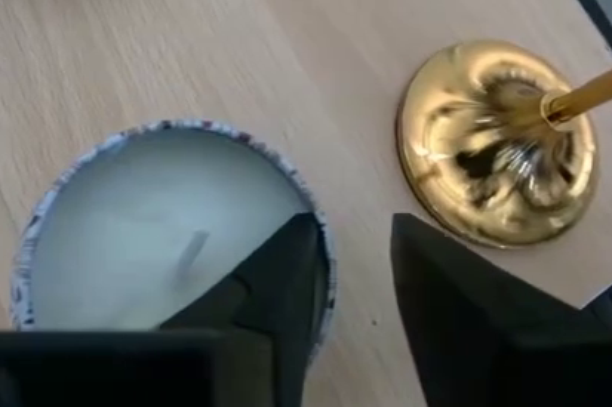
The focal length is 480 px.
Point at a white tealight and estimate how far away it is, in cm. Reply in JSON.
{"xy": [165, 212], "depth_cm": 9.5}
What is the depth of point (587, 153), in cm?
14.4
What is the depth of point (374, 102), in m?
0.14
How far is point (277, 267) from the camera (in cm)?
7.6
